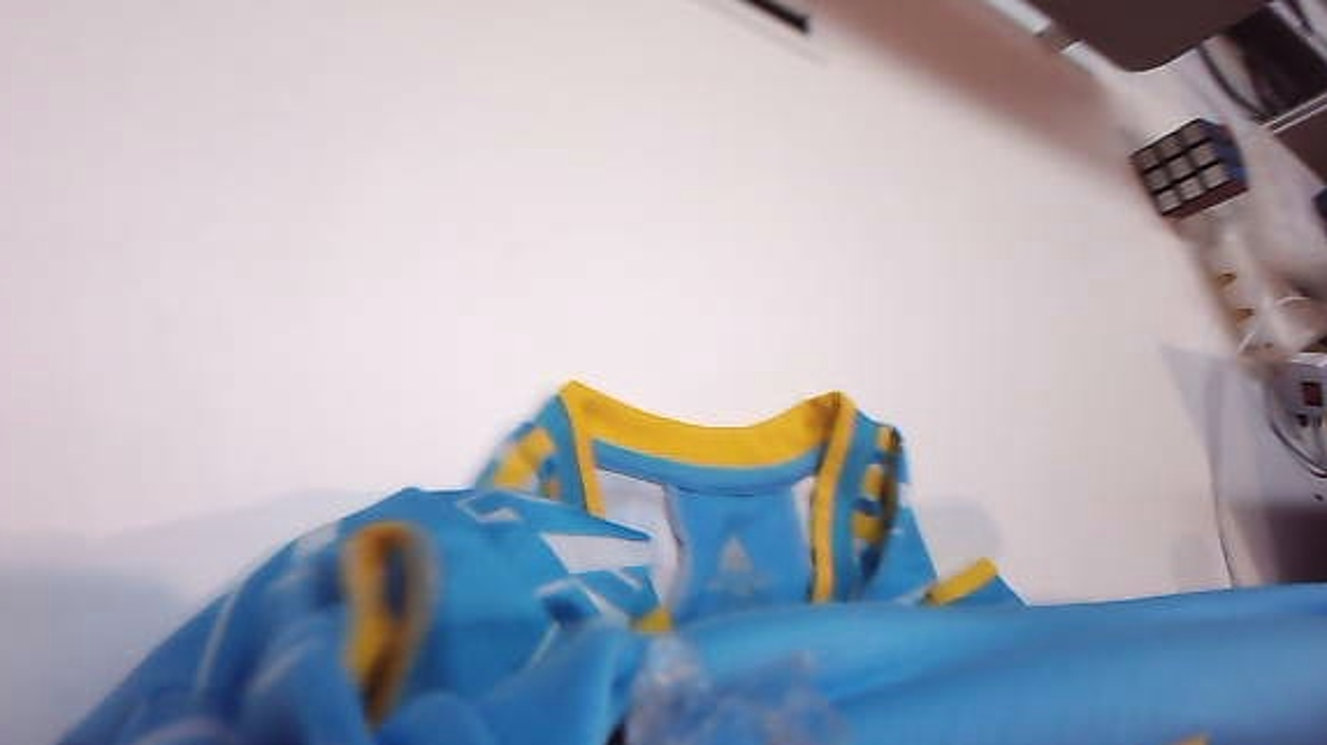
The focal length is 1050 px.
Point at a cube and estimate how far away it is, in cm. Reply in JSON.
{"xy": [1191, 168], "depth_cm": 84.7}
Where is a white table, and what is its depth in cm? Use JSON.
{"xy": [363, 172], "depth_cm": 35.0}
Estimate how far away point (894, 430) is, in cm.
47.1
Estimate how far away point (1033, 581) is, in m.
0.529
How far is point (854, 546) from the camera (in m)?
0.432
